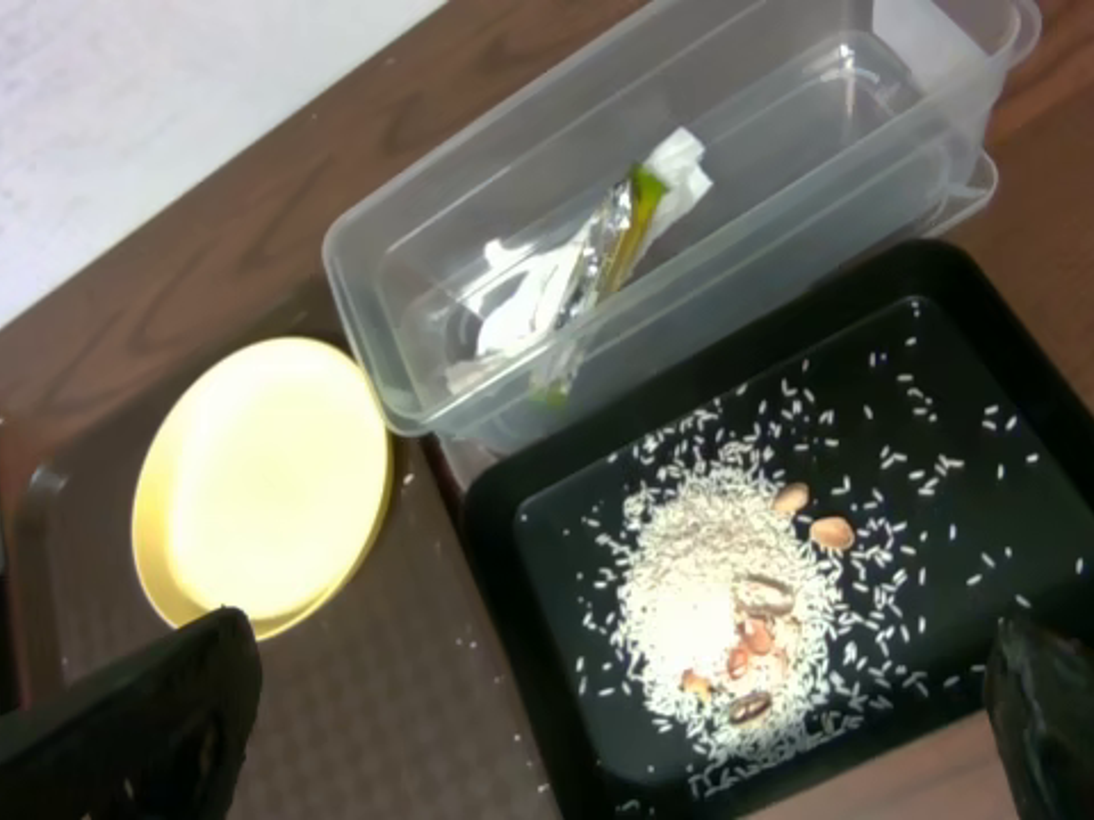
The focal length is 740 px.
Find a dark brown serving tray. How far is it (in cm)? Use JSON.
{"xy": [388, 739], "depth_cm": 38.3}
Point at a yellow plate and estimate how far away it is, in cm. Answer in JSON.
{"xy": [267, 463], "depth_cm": 45.9}
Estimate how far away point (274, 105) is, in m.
0.553
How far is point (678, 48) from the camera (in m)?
0.372
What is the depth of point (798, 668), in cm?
33.0
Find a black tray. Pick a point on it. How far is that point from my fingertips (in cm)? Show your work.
Where the fingertips would meet: pixel (611, 678), depth ~ 9.5 cm
Black tray: pixel (1067, 509), depth ~ 31.4 cm
Forward = object depth - fingertip depth = 31.4 - 9.5 = 21.9 cm
Right of the fingertips ~ 19.4 cm
Down from the fingertips ~ 0.9 cm
Distance = sqrt(forward**2 + right**2 + down**2) = sqrt(21.9**2 + 19.4**2 + 0.9**2) = 29.3 cm
